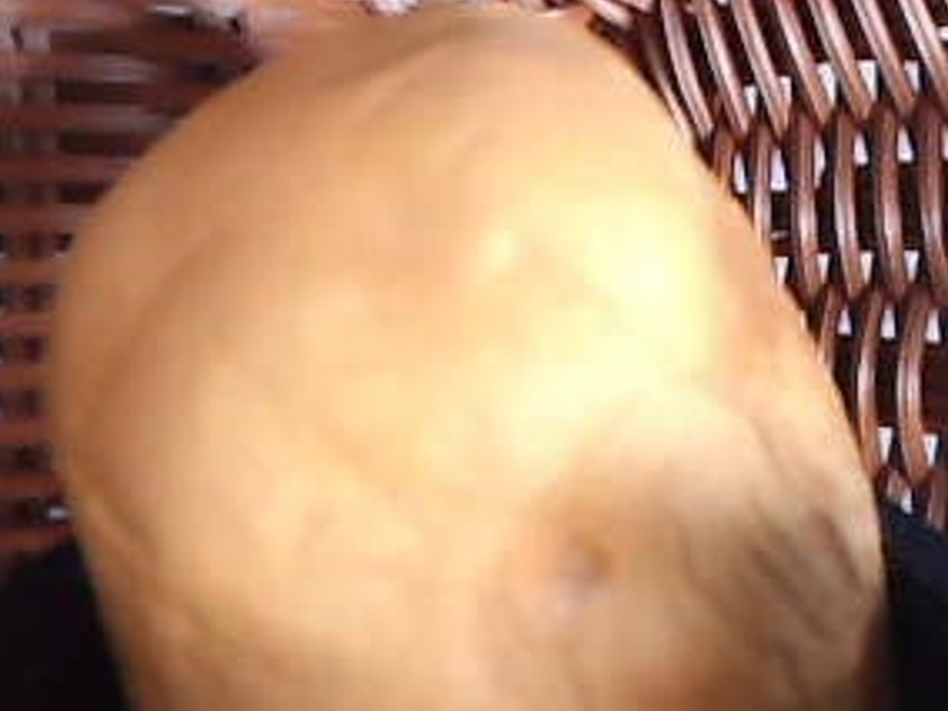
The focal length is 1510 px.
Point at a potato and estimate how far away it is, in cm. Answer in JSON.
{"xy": [472, 512], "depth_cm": 9.0}
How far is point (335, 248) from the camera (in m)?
0.09
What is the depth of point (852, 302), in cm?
20.0
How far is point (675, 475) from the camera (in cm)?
9.4
